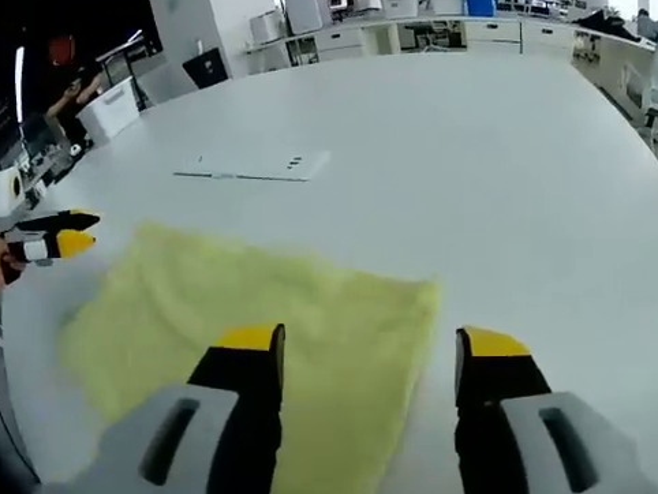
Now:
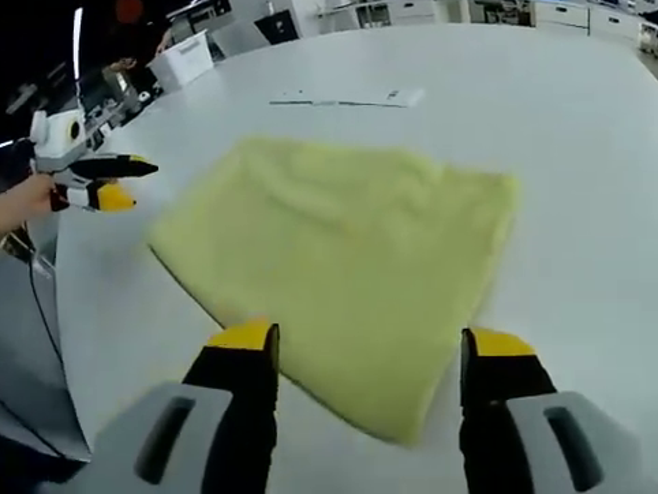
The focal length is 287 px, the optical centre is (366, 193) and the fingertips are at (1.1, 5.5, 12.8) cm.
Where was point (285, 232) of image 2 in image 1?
[173, 362]
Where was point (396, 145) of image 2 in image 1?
[290, 240]
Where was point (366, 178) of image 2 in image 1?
[253, 295]
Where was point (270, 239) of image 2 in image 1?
[161, 370]
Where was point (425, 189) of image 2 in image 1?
[315, 310]
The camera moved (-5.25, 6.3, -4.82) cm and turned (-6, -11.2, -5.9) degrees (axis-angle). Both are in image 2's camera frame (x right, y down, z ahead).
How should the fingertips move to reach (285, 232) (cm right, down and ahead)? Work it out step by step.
In image 1: (173, 362)
Lens distortion: too large to triangulate
Depth: about 23.8 cm
Right of the camera: about -6.9 cm
Down from the camera: about 3.3 cm
Offset = (right, down, depth) - fingertips = (-6.9, 3.3, 23.8) - (1.1, 5.5, 12.8) = (-8.0, -2.2, 11.0) cm
If I closed now, would that point be between the fingertips? no
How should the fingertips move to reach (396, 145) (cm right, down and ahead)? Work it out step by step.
In image 1: (290, 240)
Lens distortion: small
Corrected for the turn = (290, 240) rotated by (6, 11.2, 5.9) degrees = (346, 204)
Parallax in y = 204 - 145 = 59 px
Pixels from centre = 204 - 193 = 11 px
Depth = (focal length * move down - pixels from centre * move ahead) / parallax = (287 * 6.3 - 11 * (-4.82)) / 59 = (1808.1 - (-53.02)) / 59 = 1861.12 / 59 = 31.5 cm
Right of the camera = (x - centre x) * depth / focal length = (396 - 366) * 31.5 / 287 = 3.3 cm
Down from the camera = (y - centre y) * depth / focal length = (145 - 193) * 31.5 / 287 = -5.3 cm
Offset = (right, down, depth) - fingertips = (3.3, -5.3, 31.5) - (1.1, 5.5, 12.8) = (2.2, -10.8, 18.7) cm
If I closed now, would that point be between the fingertips? no
